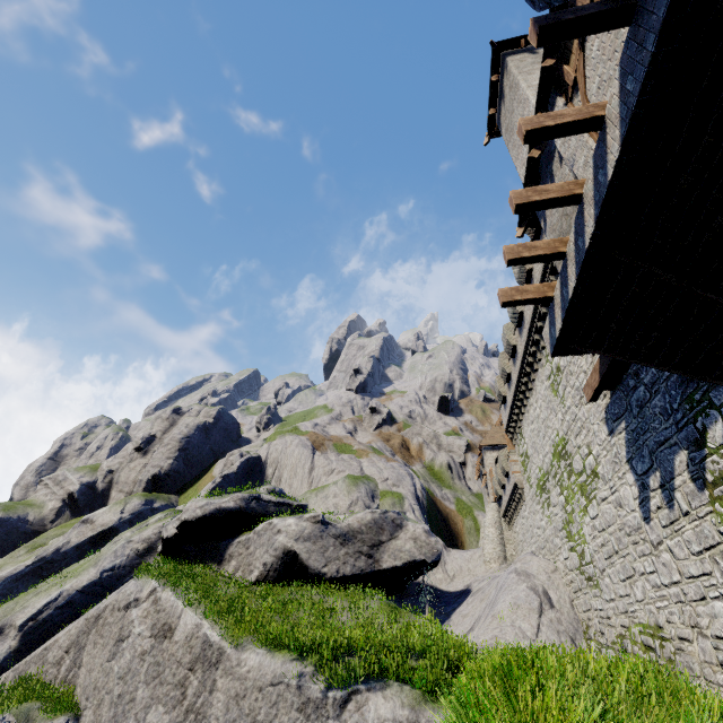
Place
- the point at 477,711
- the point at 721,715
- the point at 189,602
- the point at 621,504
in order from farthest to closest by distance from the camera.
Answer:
the point at 189,602, the point at 621,504, the point at 721,715, the point at 477,711

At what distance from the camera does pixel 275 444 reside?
54969 millimetres

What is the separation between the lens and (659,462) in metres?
9.86

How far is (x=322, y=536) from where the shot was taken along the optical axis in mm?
23875

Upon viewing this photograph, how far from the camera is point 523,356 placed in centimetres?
2130

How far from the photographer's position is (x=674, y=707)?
6.38 meters

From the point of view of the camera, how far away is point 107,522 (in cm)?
4678

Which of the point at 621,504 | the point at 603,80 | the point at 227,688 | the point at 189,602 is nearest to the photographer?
the point at 603,80

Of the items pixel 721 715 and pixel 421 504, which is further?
pixel 421 504

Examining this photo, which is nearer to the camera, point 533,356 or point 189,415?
point 533,356

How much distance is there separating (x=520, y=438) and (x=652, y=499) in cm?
1647

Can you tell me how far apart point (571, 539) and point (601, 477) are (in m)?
5.91

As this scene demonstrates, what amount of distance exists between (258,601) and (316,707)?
8.04 m

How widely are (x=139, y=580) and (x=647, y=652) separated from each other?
23697mm

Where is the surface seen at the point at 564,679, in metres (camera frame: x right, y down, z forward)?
(3.48, 5.45, 6.20)

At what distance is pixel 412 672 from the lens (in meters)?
12.3

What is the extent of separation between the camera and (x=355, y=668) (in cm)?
1273

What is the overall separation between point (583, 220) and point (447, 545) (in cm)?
4564

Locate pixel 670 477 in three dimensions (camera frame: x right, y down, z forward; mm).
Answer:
(8059, 3020, 9430)

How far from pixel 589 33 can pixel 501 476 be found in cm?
3115

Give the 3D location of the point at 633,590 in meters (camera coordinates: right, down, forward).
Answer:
(8.94, 7.52, 11.89)

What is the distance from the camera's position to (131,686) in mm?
16859

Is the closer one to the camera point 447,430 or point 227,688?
point 227,688
